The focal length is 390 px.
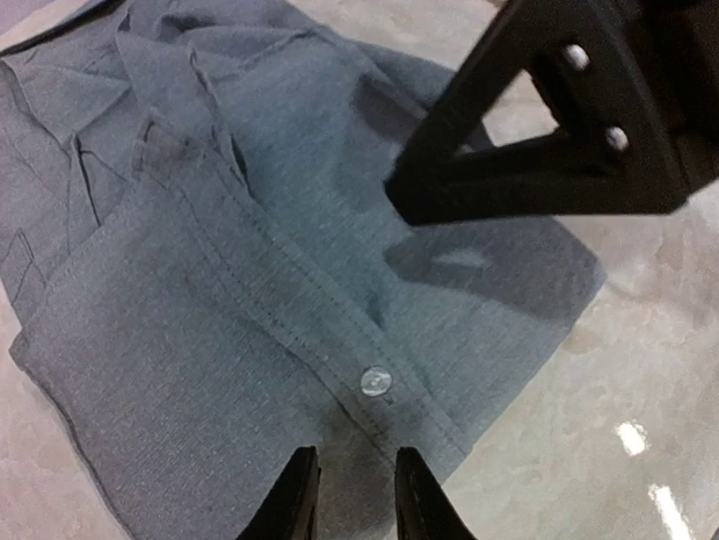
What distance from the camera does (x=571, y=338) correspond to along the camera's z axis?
0.192 m

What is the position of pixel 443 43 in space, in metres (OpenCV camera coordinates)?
(0.062, -0.164, 0.250)

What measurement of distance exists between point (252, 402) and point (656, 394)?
22.8cm

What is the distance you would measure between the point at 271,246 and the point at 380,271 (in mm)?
48

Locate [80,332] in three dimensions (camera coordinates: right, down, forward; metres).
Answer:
(-0.133, 0.031, 0.155)

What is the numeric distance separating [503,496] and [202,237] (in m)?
0.190

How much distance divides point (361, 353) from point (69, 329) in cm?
14.2

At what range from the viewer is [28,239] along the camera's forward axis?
0.572 ft

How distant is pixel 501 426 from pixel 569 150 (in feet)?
0.451

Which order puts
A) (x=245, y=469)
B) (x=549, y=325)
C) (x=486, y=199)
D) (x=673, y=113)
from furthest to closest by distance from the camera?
(x=549, y=325) > (x=245, y=469) > (x=486, y=199) > (x=673, y=113)

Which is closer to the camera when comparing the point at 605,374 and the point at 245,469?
the point at 245,469

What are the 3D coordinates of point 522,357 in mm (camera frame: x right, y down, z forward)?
(72, 39, 162)

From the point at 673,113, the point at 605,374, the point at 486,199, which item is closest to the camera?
the point at 673,113

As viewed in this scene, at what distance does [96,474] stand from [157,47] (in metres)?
0.245

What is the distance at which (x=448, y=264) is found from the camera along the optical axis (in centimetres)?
16.6

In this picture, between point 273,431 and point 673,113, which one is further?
point 273,431

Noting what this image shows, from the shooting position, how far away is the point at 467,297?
164 mm

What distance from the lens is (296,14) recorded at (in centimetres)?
24.5

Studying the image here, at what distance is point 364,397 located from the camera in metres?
0.151

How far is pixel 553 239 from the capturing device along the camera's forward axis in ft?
0.569

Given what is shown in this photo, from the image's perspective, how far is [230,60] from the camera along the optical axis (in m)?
0.195

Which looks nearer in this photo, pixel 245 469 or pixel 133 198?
pixel 245 469

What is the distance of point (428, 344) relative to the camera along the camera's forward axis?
0.516 feet
